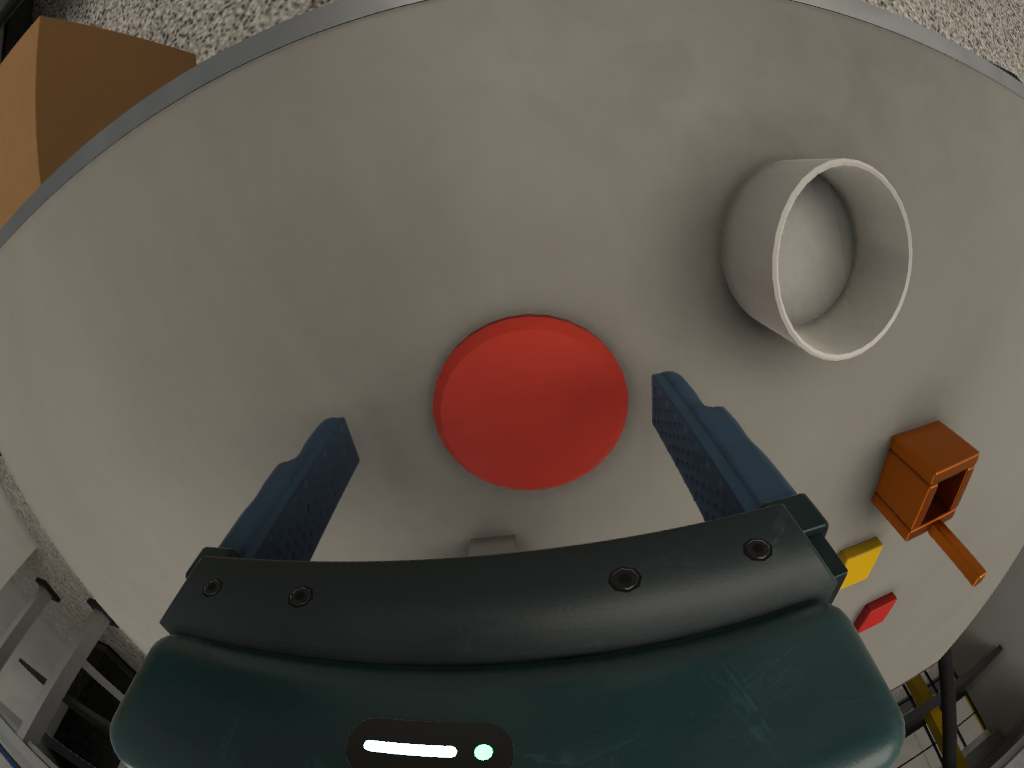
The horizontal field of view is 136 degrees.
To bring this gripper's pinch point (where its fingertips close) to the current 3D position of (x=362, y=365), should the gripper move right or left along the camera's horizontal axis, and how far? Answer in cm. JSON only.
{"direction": "left", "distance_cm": 5.9}

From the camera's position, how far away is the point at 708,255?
0.518ft

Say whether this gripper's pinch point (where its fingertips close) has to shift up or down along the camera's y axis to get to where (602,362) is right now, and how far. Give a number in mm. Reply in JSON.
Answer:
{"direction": "up", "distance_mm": 22}

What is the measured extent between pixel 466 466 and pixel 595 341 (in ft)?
0.26

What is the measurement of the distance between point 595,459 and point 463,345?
7.7 cm

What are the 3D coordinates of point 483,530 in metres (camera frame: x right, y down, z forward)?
(-0.015, 0.076, 0.216)

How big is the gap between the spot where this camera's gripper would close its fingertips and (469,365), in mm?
29

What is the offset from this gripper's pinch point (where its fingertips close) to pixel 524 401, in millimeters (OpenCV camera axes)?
(10, -6, 24)

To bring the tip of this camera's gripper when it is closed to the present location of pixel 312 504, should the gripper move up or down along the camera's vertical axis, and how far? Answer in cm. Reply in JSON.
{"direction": "down", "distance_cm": 2.4}

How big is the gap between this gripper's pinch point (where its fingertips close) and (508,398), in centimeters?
2.5

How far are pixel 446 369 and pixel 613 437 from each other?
7.7cm

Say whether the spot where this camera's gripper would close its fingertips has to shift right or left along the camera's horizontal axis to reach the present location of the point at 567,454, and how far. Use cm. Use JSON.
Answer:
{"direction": "right", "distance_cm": 3.0}

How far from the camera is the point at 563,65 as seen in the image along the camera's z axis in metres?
0.13

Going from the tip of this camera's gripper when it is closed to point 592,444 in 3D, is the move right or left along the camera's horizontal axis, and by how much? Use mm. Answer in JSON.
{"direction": "right", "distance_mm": 40}

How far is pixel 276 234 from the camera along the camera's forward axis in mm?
154

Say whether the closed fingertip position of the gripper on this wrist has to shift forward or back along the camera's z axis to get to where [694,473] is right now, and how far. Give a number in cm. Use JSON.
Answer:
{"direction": "back", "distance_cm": 4.3}

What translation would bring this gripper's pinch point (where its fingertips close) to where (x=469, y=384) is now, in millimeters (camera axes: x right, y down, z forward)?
(-12, -13, 21)

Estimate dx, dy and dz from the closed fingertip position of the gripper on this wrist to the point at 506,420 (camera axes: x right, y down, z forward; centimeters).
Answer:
(0.3, 0.2, 2.8)

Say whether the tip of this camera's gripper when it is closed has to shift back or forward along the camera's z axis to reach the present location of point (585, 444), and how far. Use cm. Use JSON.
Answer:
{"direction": "forward", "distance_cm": 3.3}

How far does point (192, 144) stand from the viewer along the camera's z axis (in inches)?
5.27
